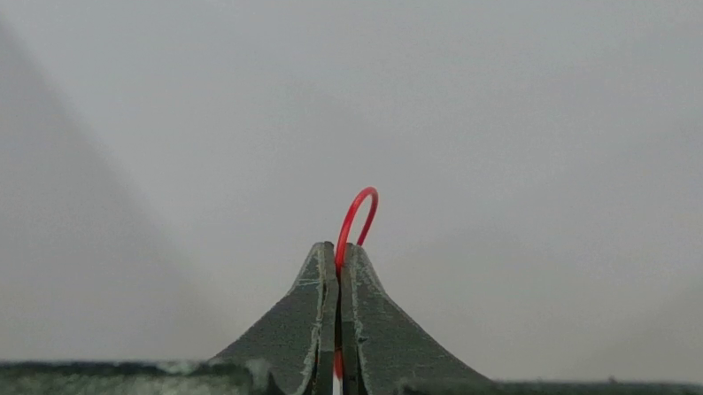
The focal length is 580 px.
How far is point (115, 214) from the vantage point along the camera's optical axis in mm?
525

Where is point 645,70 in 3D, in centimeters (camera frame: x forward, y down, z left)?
(48.1, -10.7, -24.6)

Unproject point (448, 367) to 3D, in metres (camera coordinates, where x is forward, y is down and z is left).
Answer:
(0.074, 0.022, -0.012)

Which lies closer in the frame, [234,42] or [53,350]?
[234,42]

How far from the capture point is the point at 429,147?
50.5 cm

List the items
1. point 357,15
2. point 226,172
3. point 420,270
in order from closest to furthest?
point 357,15 → point 226,172 → point 420,270

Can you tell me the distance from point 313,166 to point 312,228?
59mm

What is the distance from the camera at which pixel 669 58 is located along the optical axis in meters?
0.48

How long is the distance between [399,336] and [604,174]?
18.75 inches

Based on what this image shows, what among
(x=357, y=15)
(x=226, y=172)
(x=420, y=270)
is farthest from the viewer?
(x=420, y=270)

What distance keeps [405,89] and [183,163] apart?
0.21 metres

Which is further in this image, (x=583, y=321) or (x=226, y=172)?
(x=583, y=321)

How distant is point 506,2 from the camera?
0.47m

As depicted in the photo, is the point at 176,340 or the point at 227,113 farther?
the point at 176,340

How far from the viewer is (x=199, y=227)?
20.84 inches

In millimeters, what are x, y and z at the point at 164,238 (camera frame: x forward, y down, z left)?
(534, 38, 175)

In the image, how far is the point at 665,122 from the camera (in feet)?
1.62

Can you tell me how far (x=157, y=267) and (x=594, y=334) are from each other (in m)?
0.43

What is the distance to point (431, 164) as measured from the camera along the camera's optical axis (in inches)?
20.07

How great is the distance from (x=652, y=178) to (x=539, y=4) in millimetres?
187

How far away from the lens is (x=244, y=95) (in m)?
0.49

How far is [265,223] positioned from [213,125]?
0.330 feet

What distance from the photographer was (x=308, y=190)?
1.698 feet
